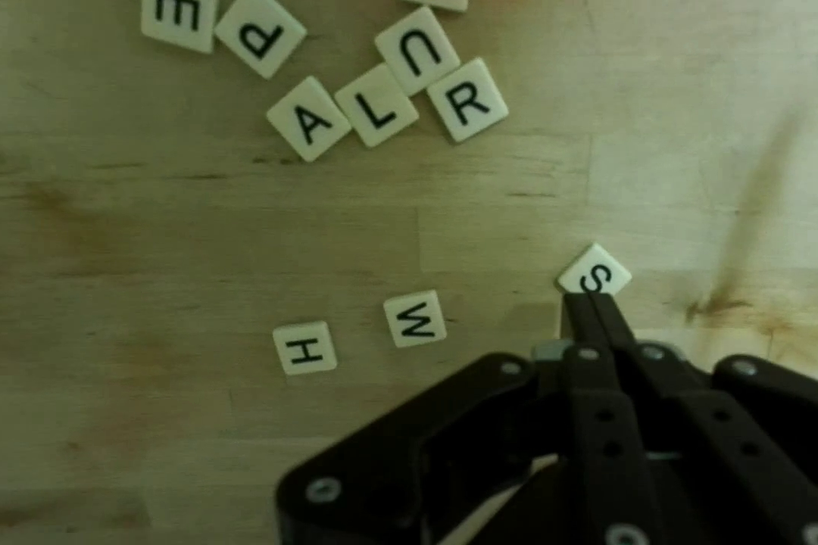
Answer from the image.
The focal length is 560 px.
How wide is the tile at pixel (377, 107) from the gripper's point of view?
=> 1.8 centimetres
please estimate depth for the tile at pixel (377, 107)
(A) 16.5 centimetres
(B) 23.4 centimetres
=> A
